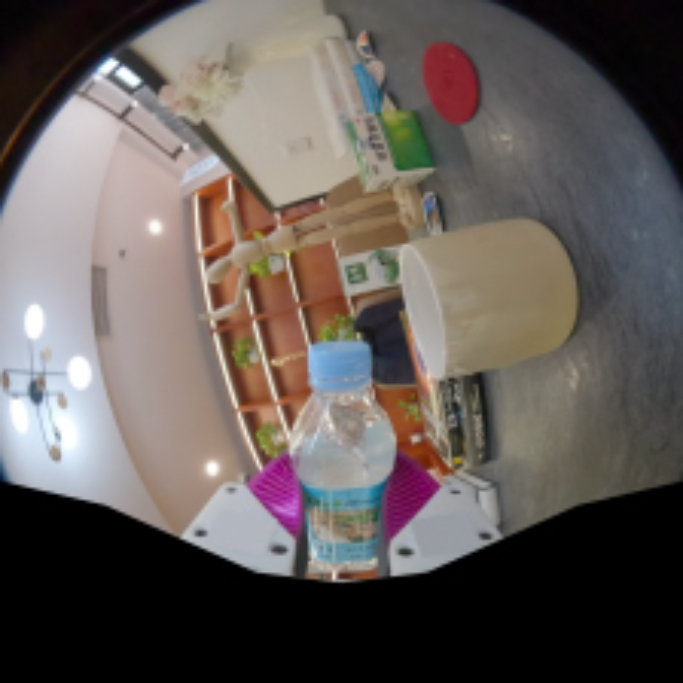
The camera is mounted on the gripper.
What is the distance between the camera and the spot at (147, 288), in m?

1.738 metres from the camera.

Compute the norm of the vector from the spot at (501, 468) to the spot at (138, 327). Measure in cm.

Roughly 222.3 centimetres in a straight line.

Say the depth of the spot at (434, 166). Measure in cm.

22.6 centimetres or so.

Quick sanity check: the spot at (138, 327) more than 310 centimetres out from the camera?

Nope

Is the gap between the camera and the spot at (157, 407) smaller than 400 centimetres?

Yep

